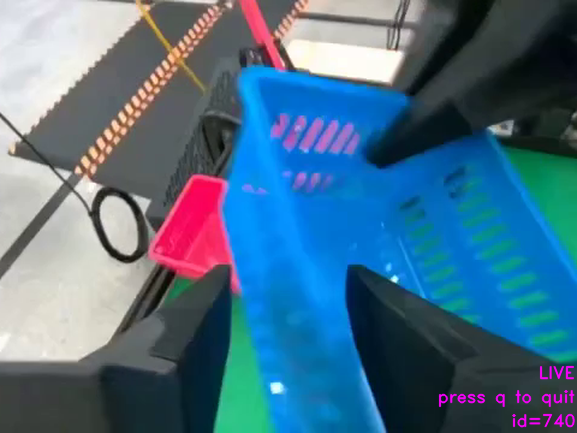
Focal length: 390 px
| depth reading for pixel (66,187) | 1.636 m. |
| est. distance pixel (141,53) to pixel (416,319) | 2.432 m. |
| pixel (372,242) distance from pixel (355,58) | 0.519 m. |
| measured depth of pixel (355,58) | 0.636 m. |
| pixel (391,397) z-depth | 0.082 m. |
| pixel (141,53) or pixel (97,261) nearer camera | Pixel (97,261). |
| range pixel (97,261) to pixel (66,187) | 0.452 m. |
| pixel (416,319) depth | 0.075 m. |
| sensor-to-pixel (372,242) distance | 0.196 m. |
